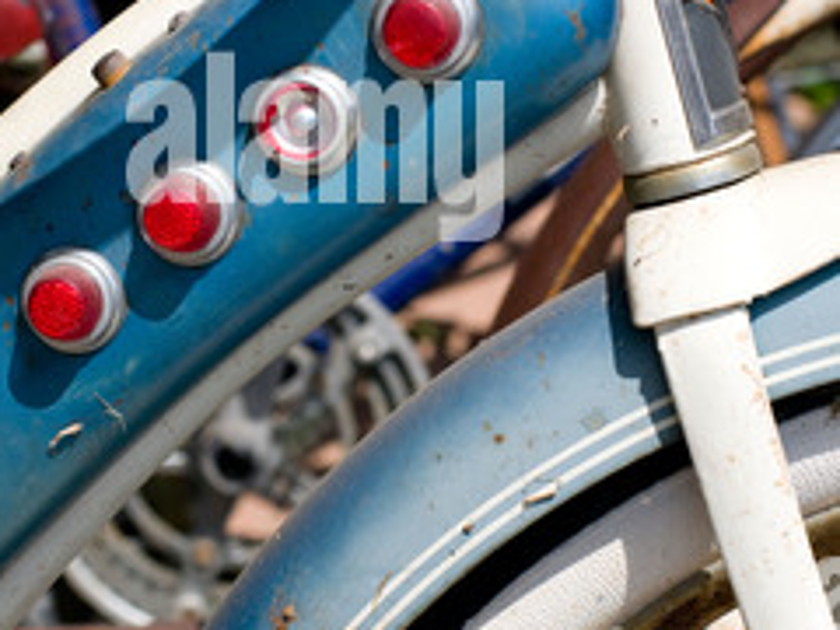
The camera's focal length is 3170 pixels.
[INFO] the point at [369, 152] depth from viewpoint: 1.13 meters.
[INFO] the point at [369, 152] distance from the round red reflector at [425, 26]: 0.05 meters.
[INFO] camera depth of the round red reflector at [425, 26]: 1.11 meters.
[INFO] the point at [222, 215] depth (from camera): 1.13 meters.
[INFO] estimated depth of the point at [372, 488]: 1.14 meters.
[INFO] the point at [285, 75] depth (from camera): 1.13 meters.
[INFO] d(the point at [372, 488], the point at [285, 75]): 0.15 meters.
